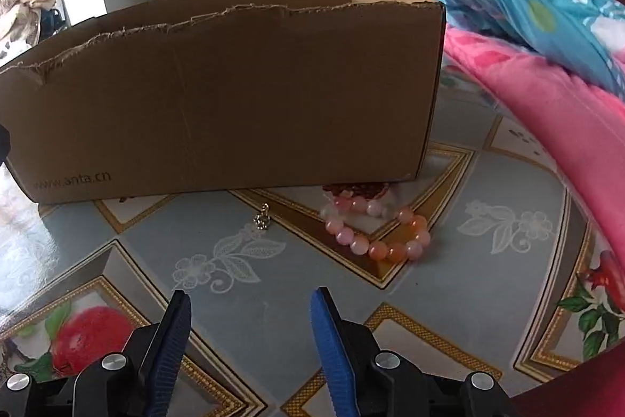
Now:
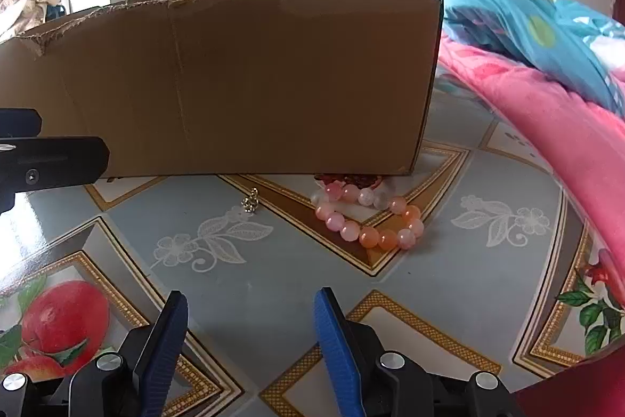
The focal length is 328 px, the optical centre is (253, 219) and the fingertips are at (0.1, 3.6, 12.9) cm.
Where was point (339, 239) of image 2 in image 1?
[349, 252]
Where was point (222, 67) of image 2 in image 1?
[225, 90]
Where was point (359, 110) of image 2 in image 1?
[364, 124]
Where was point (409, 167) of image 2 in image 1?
[415, 173]
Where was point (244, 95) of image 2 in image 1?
[249, 115]
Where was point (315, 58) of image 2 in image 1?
[318, 76]
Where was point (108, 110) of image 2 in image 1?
[115, 134]
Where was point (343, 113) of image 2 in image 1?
[348, 128]
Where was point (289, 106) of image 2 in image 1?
[294, 124]
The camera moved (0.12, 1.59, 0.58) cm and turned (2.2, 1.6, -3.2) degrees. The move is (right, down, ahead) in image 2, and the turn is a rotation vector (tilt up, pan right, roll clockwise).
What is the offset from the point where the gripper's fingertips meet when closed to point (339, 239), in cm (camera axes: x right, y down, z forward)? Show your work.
Same point in image 1: (349, 252)
Lens distortion: small
Corrected for the turn = (349, 252) rotated by (-2.2, -1.6, 3.2) degrees = (337, 270)
Disparity in y = 270 - 239 = 31 px
Pixels from centre = 270 - 219 = 51 px
Depth = (focal length * move down - pixels from centre * move ahead) / disparity = (328 * 1.59 - 51 * 0.58) / 31 = (521.52 - 29.58) / 31 = 491.94 / 31 = 15.9 cm
Right of the camera = (x - centre x) * depth / focal length = (339 - 253) * 15.9 / 328 = 4.2 cm
Down from the camera = (y - centre y) * depth / focal length = (239 - 219) * 15.9 / 328 = 1.0 cm
From the fingertips = (right, down, depth) - fingertips = (4.2, 1.0, 15.9) - (0.1, 3.6, 12.9) = (4.1, -2.6, 3.0) cm
Between the fingers? no
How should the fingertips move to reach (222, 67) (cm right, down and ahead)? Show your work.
Same point in image 1: (225, 90)
Lens distortion: too large to triangulate
Depth: about 15.1 cm
Right of the camera: about -1.6 cm
Down from the camera: about -7.6 cm
From the fingertips = (right, down, depth) - fingertips = (-1.6, -7.6, 15.1) - (0.1, 3.6, 12.9) = (-1.7, -11.2, 2.2) cm
Between the fingers? no
